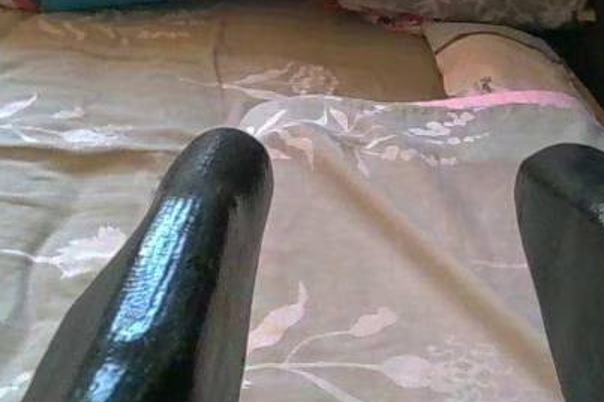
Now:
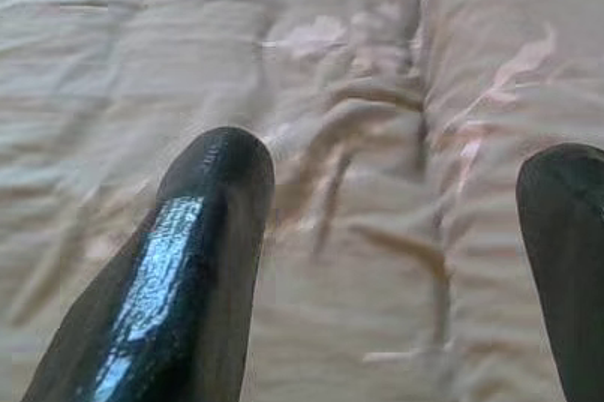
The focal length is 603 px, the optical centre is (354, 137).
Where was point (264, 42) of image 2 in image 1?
[33, 257]
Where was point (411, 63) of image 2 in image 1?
hidden
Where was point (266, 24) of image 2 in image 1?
[41, 235]
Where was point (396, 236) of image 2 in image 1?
out of view
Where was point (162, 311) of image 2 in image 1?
on the gripper
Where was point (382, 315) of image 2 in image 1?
out of view
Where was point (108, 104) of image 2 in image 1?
out of view
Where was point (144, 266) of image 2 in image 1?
on the gripper
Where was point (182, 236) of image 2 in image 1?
on the gripper
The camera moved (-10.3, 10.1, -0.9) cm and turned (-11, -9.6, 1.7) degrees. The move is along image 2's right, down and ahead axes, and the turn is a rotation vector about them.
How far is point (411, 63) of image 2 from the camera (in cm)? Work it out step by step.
In image 1: hidden, so can't triangulate
Depth ≈ 56.7 cm
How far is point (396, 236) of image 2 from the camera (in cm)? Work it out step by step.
In image 1: out of view, so can't triangulate
Depth ≈ 43.9 cm
